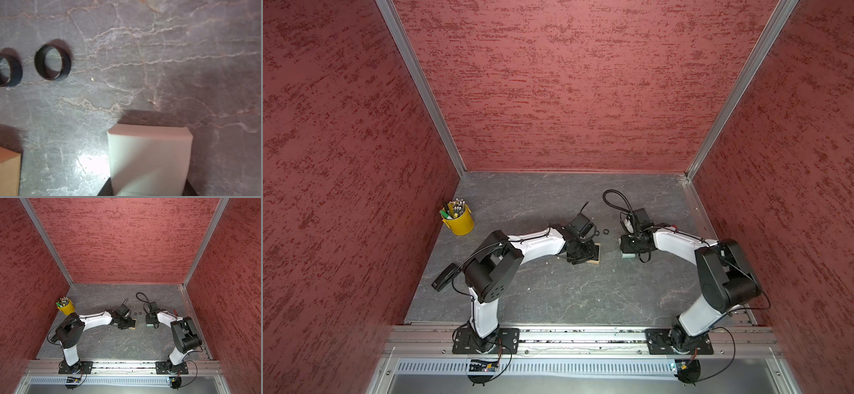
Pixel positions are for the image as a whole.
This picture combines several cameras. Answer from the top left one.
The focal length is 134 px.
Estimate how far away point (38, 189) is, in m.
0.116
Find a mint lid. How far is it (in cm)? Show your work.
Position in the image: (149, 150)
Edge pixels: (110, 177), (186, 177)
Apparent size = 186 − 110 = 76 px
True size ≈ 4.6 cm
Depth = focal length × true size ÷ apparent size = 134 × 4.6 ÷ 76 = 8.1 cm
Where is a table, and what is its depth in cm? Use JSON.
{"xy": [223, 75], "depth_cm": 8.5}
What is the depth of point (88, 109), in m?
0.100
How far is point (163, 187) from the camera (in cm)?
7.9
